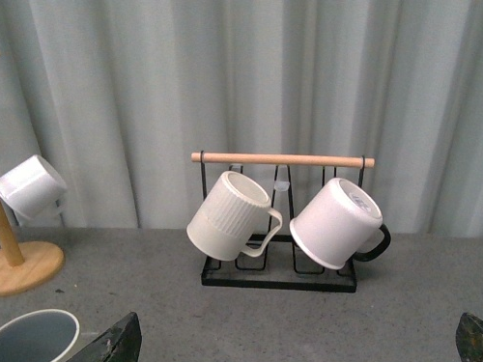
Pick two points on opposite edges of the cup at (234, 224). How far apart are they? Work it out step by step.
Physical size ≈ 11.2 cm
Opposite edges: (213, 257), (260, 187)
Size in the image = √((260 - 213)² + (257 - 187)²) = 84 px
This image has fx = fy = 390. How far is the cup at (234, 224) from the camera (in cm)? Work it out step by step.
Distance from the camera = focal length × physical size / size in the image = 390 × 11.2 / 84 = 52.0 cm
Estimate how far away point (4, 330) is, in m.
0.35
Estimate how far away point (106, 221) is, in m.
0.71
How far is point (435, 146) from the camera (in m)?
0.61
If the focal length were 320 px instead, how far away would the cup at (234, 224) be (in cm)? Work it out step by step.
Distance from the camera = focal length × physical size / size in the image = 320 × 11.2 / 84 = 42.7 cm
